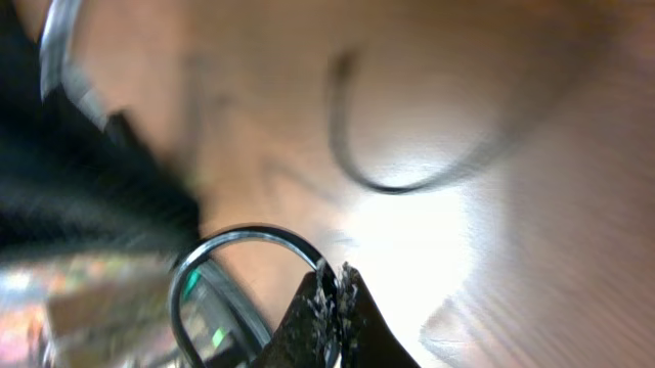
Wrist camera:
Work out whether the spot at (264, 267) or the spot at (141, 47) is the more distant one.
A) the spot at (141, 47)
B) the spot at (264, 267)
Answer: A
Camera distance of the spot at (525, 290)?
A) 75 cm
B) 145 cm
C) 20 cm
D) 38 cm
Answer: C
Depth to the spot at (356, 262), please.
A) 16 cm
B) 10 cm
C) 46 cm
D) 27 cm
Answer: D
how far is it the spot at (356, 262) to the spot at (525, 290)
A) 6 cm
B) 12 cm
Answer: B
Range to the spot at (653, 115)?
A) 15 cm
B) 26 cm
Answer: A
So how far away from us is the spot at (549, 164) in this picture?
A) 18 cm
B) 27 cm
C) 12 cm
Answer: A
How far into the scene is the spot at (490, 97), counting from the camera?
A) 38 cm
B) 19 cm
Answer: B
